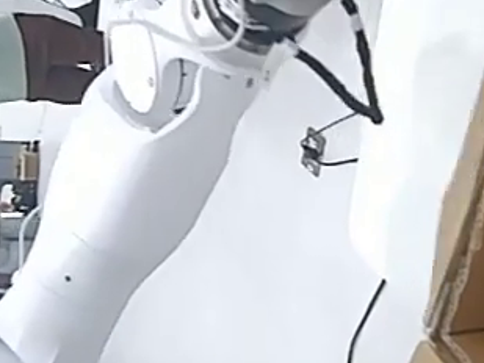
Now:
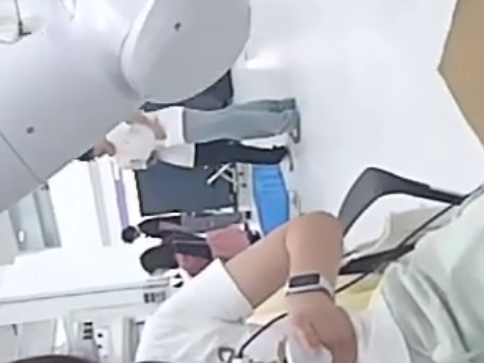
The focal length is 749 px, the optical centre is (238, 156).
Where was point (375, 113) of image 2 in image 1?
[188, 296]
